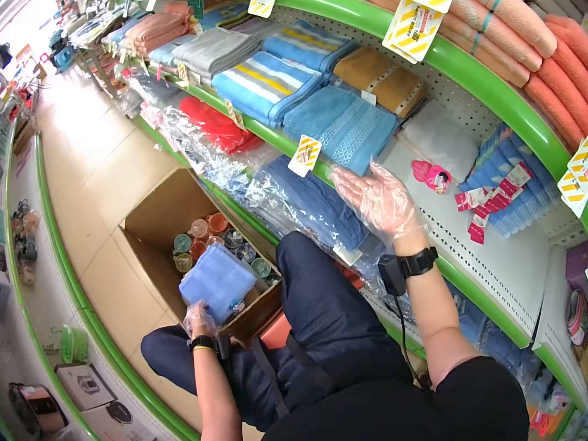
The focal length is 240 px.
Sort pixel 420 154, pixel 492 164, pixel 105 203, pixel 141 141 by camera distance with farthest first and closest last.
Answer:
pixel 141 141
pixel 105 203
pixel 420 154
pixel 492 164

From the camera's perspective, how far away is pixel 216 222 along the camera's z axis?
41.15 inches

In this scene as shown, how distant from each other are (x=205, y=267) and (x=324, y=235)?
1.166 ft

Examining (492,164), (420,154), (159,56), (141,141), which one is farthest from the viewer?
(141,141)

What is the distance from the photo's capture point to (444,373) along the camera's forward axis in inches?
7.98

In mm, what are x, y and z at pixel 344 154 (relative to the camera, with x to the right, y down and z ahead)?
(86, -113, 395)

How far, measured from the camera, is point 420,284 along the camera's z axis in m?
0.34

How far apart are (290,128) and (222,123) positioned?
0.45 metres

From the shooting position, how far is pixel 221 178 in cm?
76.2

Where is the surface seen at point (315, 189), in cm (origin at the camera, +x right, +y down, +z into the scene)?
(6.1, -8.7, 67.9)

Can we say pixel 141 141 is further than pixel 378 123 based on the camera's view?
Yes

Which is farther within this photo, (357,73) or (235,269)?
(235,269)

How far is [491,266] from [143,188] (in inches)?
66.60

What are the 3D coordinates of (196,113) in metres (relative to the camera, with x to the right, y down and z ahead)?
(-0.364, -0.395, 0.773)

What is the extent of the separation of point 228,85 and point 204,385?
24.63 inches

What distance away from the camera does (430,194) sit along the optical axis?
0.45m

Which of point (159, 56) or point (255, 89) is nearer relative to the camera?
point (255, 89)

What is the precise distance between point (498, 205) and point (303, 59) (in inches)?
21.51

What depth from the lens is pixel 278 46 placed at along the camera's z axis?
471 mm

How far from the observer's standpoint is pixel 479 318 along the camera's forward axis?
566 mm

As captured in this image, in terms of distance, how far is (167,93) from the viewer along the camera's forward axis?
0.85m

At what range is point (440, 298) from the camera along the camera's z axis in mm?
329

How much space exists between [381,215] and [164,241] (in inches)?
38.36
